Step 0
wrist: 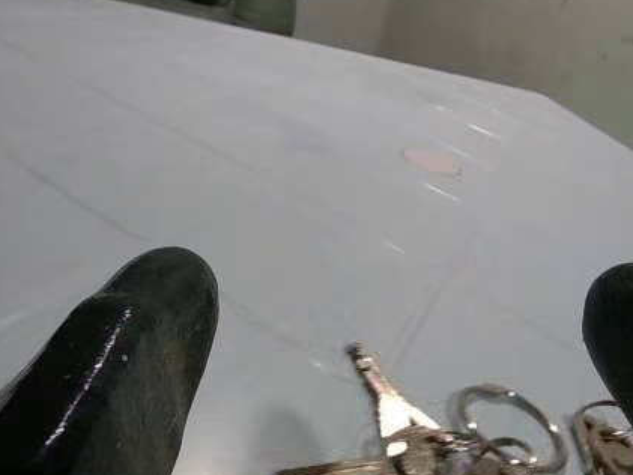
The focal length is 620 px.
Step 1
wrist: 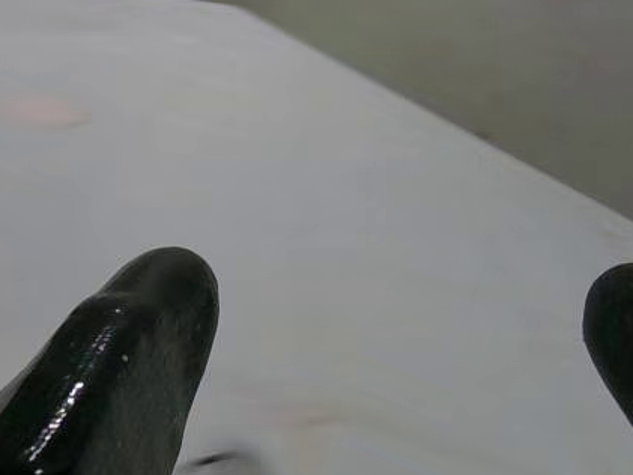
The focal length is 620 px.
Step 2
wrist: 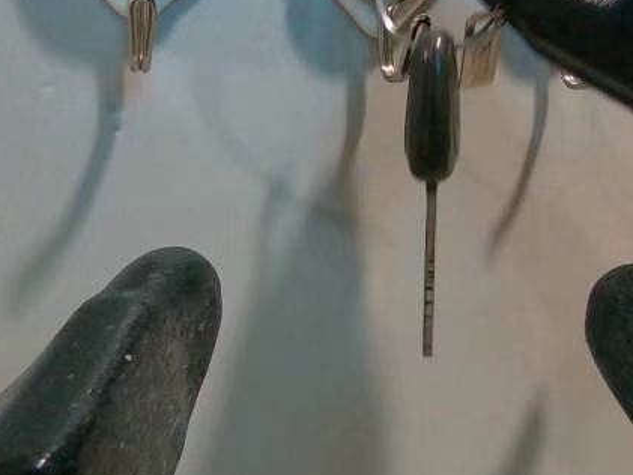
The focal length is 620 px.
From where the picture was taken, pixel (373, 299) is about 172 mm away.
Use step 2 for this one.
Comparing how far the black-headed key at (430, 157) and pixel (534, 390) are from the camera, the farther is pixel (534, 390).
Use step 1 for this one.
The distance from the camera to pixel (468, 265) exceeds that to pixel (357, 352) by 91 mm.
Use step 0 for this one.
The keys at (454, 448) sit 198 mm from the camera.
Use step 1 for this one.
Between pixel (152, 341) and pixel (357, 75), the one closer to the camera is pixel (152, 341).
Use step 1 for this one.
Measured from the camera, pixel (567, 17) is 783 mm away.
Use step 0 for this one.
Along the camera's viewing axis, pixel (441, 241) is 349 mm out.
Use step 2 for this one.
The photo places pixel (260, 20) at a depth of 152 mm.
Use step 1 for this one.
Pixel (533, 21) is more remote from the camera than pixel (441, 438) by 582 mm.
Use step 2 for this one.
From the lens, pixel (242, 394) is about 163 mm away.
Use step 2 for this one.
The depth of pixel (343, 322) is 170 mm.
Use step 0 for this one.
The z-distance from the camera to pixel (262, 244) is 293 mm.
